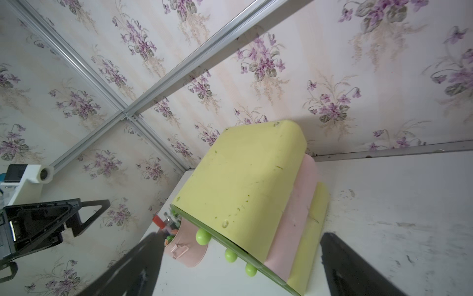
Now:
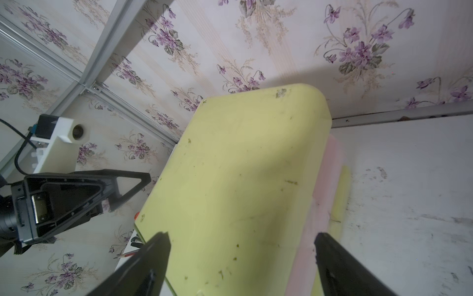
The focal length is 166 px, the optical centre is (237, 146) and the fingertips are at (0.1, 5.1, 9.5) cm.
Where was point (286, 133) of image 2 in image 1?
[278, 143]
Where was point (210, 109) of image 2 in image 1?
[230, 134]
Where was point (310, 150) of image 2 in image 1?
[291, 155]
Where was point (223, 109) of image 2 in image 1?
[239, 134]
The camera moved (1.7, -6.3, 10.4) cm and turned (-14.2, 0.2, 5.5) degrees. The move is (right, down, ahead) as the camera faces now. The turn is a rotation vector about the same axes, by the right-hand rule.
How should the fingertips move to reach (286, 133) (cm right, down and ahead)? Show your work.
In image 1: (278, 143)
Lens distortion: small
Without the rotation = (278, 143) rotated by (14.2, -0.2, -5.5) degrees = (276, 97)
Parallax in y = 97 - 133 = -36 px
Pixels from centre = 97 - 146 = -49 px
Depth = (focal length * move down - pixels from centre * move ahead) / parallax = (166 * (-6.3) - (-49) * 10.4) / (-36) = (-1045.8 - (-509.6)) / (-36) = -536.2 / (-36) = 14.9 cm
Right of the camera = (x - centre x) * depth / focal length = (286 - 237) * 14.9 / 166 = 4.4 cm
Down from the camera = (y - centre y) * depth / focal length = (133 - 146) * 14.9 / 166 = -1.2 cm
Offset = (right, down, depth) - fingertips = (4.4, -1.2, 14.9) - (0.1, 5.1, 9.5) = (4.3, -6.3, 5.4) cm
Between the fingers? no
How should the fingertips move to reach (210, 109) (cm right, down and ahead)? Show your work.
In image 1: (230, 134)
Lens distortion: small, but non-square pixels can throw off triangulation
Depth by eye ≈ 24.1 cm
Right of the camera ≈ -4.0 cm
Down from the camera ≈ -5.0 cm
Offset = (right, down, depth) - fingertips = (-4.0, -5.0, 24.1) - (0.1, 5.1, 9.5) = (-4.1, -10.1, 14.6) cm
Between the fingers? no
